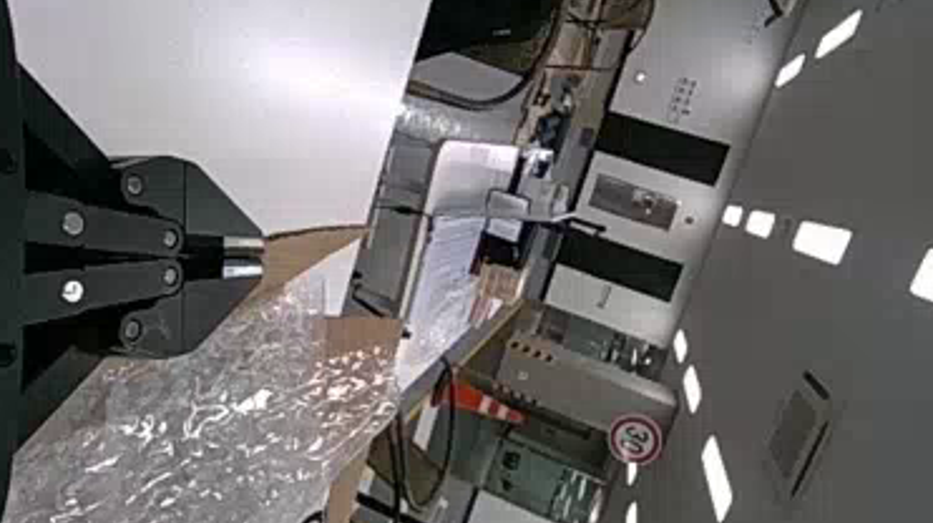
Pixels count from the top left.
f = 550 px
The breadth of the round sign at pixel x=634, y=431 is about 44.9 cm.
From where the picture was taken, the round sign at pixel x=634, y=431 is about 467.6 cm away.
